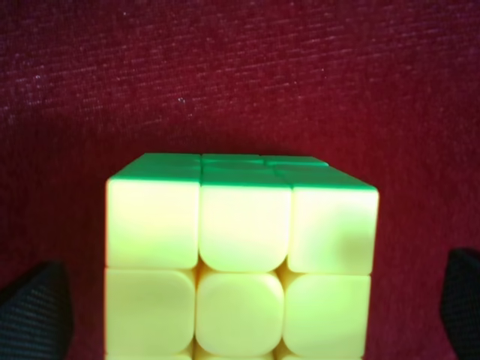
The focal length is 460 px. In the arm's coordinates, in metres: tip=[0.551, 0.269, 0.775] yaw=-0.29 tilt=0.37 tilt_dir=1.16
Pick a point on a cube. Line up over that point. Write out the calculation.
Cube: at (240, 262)
Going straight down, the gripper lands at: (256, 287)
Offset right in the image ≈ -0.005 m
Offset up in the image ≈ 0.011 m
Image right, in the arm's axes = (cos(yaw), sin(yaw)) = (cos(-0.29), sin(-0.29)) = (0.958, -0.286)
Image up, in the arm's axes = (-sin(yaw), cos(yaw)) = (0.286, 0.958)
Move = offset right × image right + offset up × image up = -0.005 × (0.958, -0.286) + 0.011 × (0.286, 0.958) = (-0.002, 0.012) m
New position = tip + move = (0.551, 0.269) + (-0.002, 0.012) = (0.549, 0.281) m
Distance to move = √((-0.002)² + 0.012²) = 0.012 m
Lined up before moving (within 0.02 m)? 0.012 < 0.02, so yes
